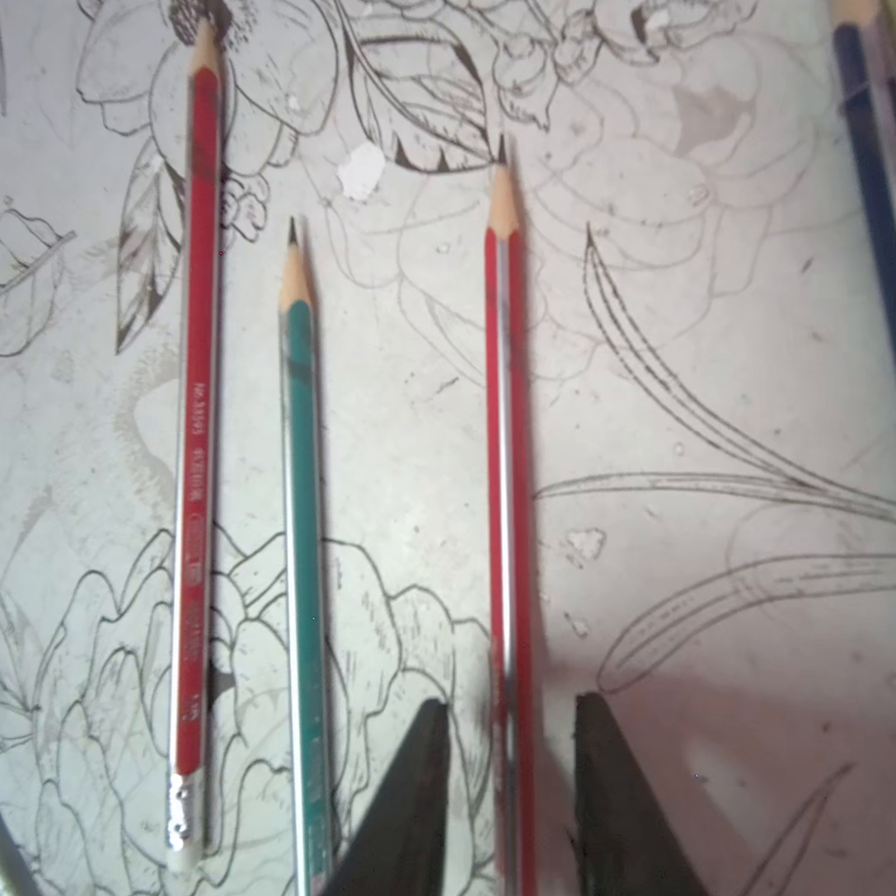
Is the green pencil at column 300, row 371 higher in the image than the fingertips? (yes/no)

yes

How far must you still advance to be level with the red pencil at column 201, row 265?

~6.7 cm

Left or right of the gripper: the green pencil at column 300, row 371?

left

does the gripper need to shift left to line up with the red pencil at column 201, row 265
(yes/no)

yes

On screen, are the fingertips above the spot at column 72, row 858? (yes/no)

yes

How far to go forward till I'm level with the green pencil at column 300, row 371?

~4.7 cm

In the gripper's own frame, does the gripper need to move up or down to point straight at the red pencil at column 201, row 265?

up

